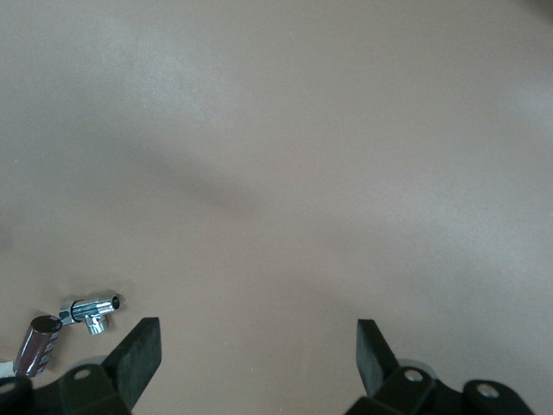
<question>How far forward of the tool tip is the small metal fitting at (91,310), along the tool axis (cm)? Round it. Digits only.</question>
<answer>18</answer>
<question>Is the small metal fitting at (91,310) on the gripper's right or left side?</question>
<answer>left</answer>
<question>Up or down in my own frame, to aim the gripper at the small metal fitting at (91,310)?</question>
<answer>down</answer>
